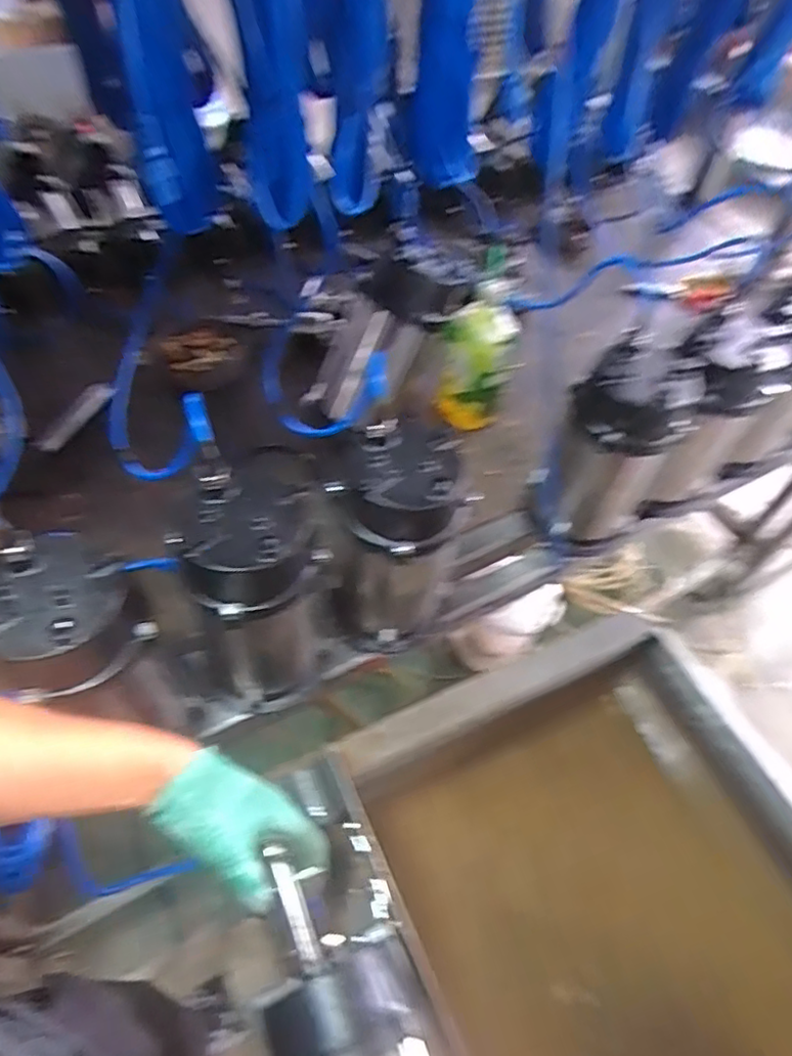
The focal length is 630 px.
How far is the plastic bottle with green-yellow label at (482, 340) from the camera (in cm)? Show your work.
Edge pixels: (500, 249), (459, 431)
Actual size ≈ 27.4 cm
Apparent size = √((500 − 459)² + (431 − 249)²) = 187 px
Depth = focal length × actual size / apparent size = 630 × 27.4 / 187 = 92.3 cm
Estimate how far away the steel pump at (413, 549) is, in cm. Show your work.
Edge pixels: (403, 416), (403, 646)
Actual size ≈ 24.5 cm
Apparent size = 646 − 416 = 230 px
Depth = focal length × actual size / apparent size = 630 × 24.5 / 230 = 67.1 cm
